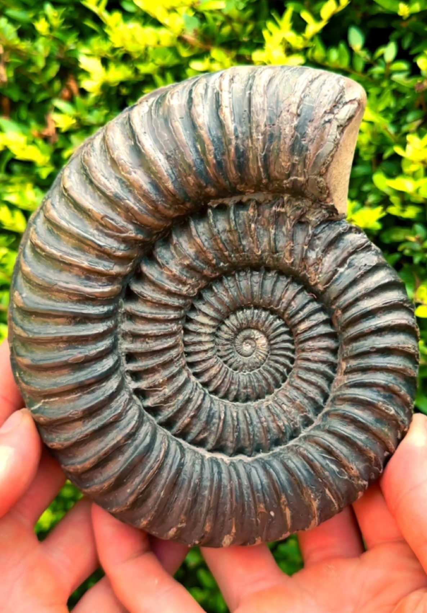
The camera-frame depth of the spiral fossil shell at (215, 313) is 0.205 m.
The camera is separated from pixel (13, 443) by 0.202 m.
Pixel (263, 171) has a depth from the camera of 0.193 m.
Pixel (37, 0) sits 0.245 m from the camera.
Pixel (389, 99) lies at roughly 0.227 m from the camera.
